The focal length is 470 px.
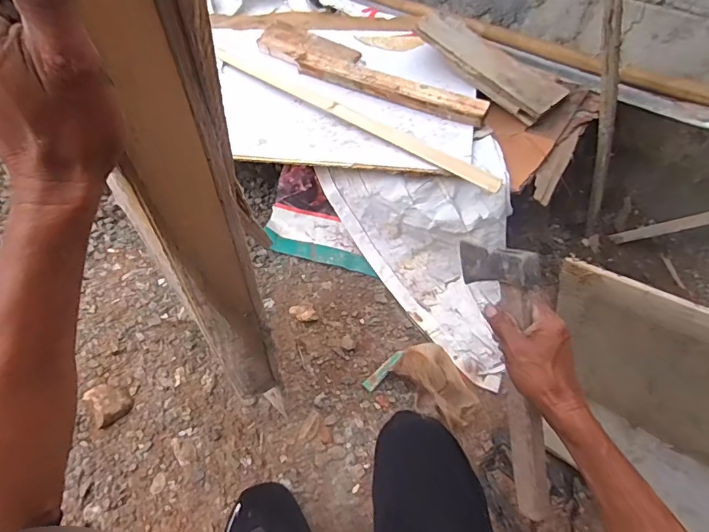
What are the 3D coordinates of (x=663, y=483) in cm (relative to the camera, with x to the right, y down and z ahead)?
(54.4, 38.5, 85.3)

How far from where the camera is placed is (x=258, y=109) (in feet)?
4.298

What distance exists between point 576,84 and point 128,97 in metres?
1.395

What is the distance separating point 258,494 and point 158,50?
0.716m

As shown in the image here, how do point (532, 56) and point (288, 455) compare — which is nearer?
point (288, 455)

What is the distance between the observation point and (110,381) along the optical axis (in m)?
0.998

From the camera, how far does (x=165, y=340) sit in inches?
42.07

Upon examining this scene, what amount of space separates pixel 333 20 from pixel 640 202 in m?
1.193

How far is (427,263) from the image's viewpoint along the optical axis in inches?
47.27

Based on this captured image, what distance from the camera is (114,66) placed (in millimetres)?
252

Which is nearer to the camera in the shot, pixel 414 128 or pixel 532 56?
pixel 414 128

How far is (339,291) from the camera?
3.866 ft

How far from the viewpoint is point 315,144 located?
3.994ft

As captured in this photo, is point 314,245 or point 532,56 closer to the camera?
point 314,245

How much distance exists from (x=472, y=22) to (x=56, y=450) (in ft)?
5.197

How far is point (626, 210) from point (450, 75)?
0.848m

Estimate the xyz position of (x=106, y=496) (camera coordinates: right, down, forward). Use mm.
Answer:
(-482, 446, 886)

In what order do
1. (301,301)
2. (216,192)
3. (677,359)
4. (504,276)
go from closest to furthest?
(216,192) < (504,276) < (677,359) < (301,301)

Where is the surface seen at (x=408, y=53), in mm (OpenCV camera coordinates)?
(158, -632, 1407)

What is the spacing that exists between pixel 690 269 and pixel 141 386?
1644mm

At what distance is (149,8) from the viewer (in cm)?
24.5

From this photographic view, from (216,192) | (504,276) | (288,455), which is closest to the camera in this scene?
(216,192)

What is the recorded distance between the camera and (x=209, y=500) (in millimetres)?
871
